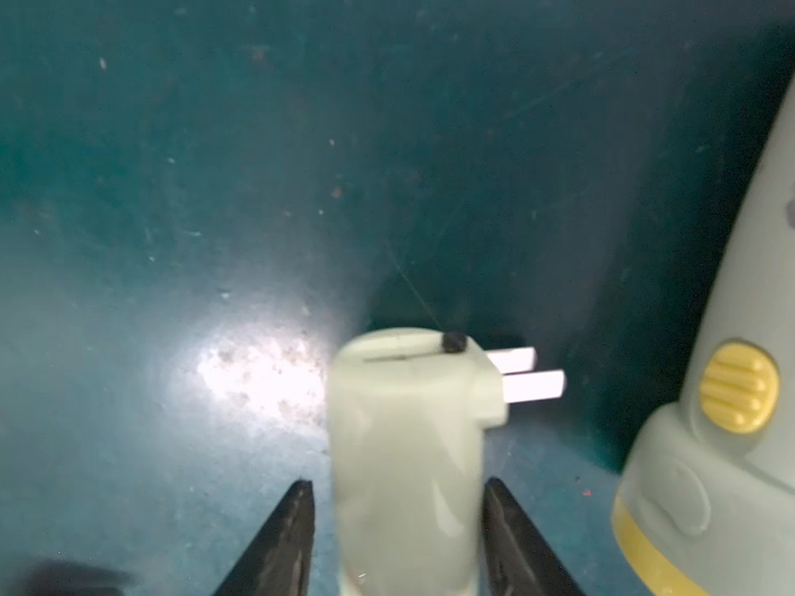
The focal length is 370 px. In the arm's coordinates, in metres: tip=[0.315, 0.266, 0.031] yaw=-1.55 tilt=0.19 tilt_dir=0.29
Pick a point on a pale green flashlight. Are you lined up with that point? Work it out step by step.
Pale green flashlight: at (399, 455)
Going straight down, the gripper lands at: (388, 504)
Error right in the picture ≈ 0.002 m
Error up in the picture ≈ 0.022 m
Picture right, in the arm's axes = (cos(yaw), sin(yaw)) = (cos(-1.55), sin(-1.55)) = (0.021, -1.000)
Picture up, in the arm's axes = (-sin(yaw), cos(yaw)) = (1.000, 0.021)
Move = error right * picture right + error up * picture up = 0.002 * (0.021, -1.000) + 0.022 * (1.000, 0.021) = (0.022, -0.002) m
Target = tip + move = (0.315, 0.266) + (0.022, -0.002) = (0.337, 0.264) m
Distance to move = sqrt(0.022^2 + (-0.002)^2) = 0.022 m
Lined up (within 0.02 m)? 0.022 >= 0.02, so no
